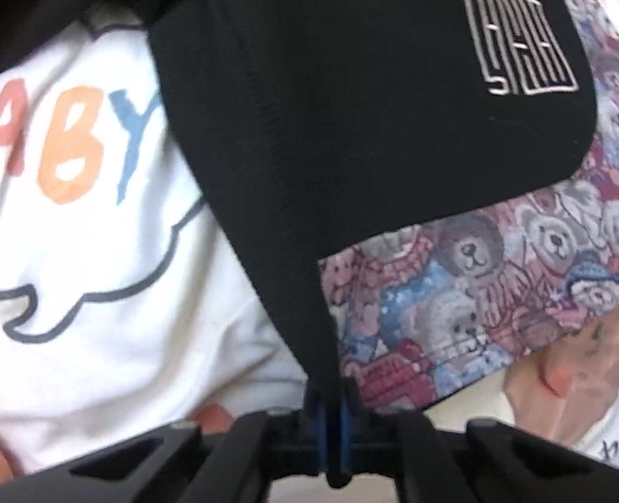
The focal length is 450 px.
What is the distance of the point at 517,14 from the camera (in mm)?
207

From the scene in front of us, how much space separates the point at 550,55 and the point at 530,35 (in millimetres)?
17

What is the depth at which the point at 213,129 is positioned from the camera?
157 millimetres

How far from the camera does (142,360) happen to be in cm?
14.6

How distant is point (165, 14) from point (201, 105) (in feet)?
0.151

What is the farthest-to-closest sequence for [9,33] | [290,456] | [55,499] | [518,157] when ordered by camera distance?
1. [518,157]
2. [9,33]
3. [290,456]
4. [55,499]

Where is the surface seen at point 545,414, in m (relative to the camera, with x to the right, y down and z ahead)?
(0.135, 0.091, 0.221)

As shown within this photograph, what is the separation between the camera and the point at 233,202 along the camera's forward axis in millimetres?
156

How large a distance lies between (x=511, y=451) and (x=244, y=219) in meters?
0.113

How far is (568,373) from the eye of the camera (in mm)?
227

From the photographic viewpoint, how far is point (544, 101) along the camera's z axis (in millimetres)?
209

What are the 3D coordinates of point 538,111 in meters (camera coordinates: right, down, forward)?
(0.118, -0.076, 0.207)

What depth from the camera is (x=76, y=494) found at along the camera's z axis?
6.1 centimetres

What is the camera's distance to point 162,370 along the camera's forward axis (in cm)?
14.9

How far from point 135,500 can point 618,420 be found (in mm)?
322

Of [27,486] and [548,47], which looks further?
[548,47]

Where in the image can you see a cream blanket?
(29, 332)

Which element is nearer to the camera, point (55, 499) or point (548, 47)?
point (55, 499)

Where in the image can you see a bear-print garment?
(511, 272)

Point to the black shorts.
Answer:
(331,102)

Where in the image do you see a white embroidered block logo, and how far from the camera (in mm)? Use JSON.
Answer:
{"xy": [518, 37], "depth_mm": 206}
